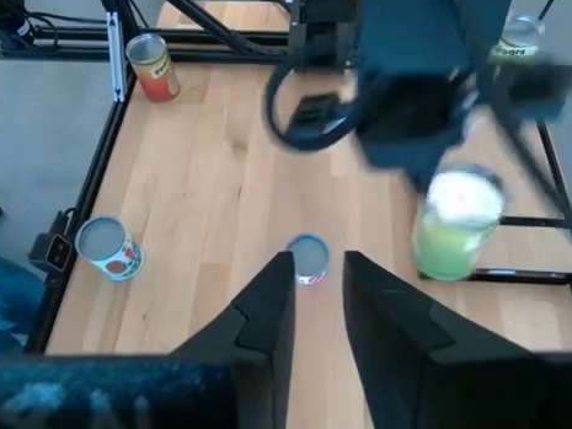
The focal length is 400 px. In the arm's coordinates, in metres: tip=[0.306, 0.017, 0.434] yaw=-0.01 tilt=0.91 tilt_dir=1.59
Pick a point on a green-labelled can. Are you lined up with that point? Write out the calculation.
Green-labelled can: at (464, 203)
Spot straight below the gripper: (300, 406)
Gap right in the image ≈ 0.140 m
Gap up in the image ≈ 0.135 m
Image right, in the arm's axes = (cos(yaw), sin(yaw)) = (cos(-0.01), sin(-0.01)) = (1.000, -0.010)
Image up, in the arm's axes = (-sin(yaw), cos(yaw)) = (0.010, 1.000)
Move = gap right * image right + gap up * image up = 0.140 * (1.000, -0.010) + 0.135 * (0.010, 1.000) = (0.141, 0.134) m
New position = tip + move = (0.306, 0.017) + (0.141, 0.134) = (0.447, 0.151) m
Length of the move = sqrt(0.141^2 + 0.134^2) = 0.195 m
Lined up (within 0.02 m)? 0.195 >= 0.02, so no
